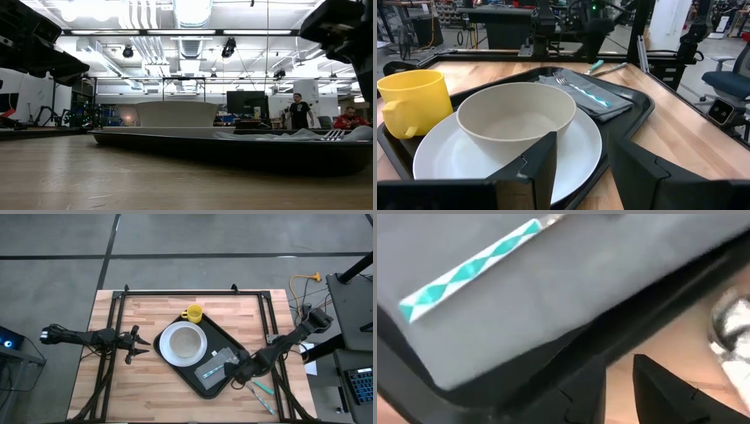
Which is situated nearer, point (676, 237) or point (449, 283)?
point (676, 237)

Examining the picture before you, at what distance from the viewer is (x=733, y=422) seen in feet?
0.182

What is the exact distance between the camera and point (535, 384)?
0.209 metres

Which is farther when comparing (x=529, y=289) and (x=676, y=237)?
(x=529, y=289)

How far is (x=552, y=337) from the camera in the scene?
0.179 m

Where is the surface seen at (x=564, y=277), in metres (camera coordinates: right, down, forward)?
(0.001, -0.024, 0.166)

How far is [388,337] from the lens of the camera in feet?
0.829

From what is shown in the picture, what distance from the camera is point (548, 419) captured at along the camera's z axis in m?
0.061

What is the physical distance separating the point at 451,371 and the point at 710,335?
187mm

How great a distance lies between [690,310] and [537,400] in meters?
0.125

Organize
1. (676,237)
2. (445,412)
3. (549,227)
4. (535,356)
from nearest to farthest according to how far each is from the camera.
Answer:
(676,237), (549,227), (535,356), (445,412)

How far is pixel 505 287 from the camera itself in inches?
7.32

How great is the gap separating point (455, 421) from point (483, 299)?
0.377 feet

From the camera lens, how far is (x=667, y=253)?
0.135m

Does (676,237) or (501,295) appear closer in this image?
(676,237)

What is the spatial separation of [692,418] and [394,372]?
0.253 m

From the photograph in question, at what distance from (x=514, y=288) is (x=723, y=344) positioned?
5.09 inches

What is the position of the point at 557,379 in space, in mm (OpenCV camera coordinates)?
(-3, 41, 198)

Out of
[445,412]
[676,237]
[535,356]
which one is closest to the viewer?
[676,237]

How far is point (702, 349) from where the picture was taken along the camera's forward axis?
0.158m

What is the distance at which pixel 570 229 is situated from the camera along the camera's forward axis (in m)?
0.157

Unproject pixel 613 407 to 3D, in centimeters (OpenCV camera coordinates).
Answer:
(3.5, 6.2, 19.5)
